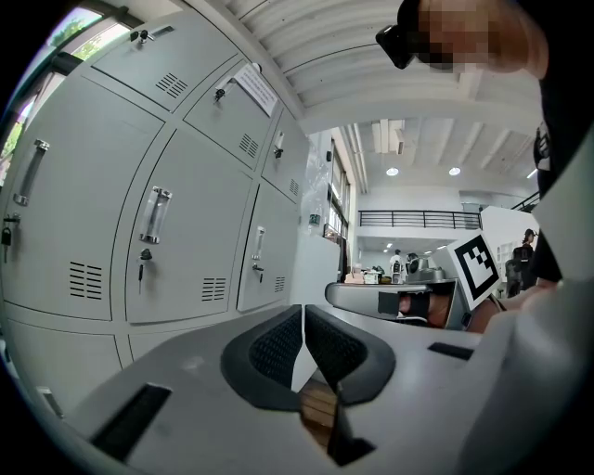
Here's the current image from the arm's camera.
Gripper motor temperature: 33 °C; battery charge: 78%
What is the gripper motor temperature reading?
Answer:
The gripper motor temperature is 33 °C.
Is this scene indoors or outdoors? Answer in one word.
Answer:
Indoors
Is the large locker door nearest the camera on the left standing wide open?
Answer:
No, that locker door is closed.
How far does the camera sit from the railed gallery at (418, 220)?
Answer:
491 cm
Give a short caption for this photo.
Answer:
Gripper beside grey metal lockers
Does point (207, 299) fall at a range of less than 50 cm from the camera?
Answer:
yes
